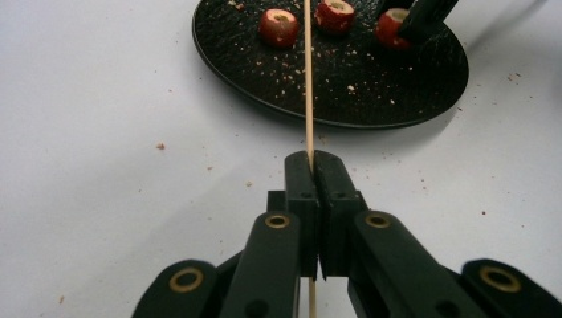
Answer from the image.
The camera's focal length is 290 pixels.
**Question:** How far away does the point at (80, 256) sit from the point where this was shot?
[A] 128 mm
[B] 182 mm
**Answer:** A

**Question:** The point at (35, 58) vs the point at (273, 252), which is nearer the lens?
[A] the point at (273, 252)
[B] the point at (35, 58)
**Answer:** A

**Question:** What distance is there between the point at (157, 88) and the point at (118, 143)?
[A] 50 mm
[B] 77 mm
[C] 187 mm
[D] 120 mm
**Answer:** A

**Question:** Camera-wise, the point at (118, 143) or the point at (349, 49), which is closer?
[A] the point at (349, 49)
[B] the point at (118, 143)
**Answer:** B

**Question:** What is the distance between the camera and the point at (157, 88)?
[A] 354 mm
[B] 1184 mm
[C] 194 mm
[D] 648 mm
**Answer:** C

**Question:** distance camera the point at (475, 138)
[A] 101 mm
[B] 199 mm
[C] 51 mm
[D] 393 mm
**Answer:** B

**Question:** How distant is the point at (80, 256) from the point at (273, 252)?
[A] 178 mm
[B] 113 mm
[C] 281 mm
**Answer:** B

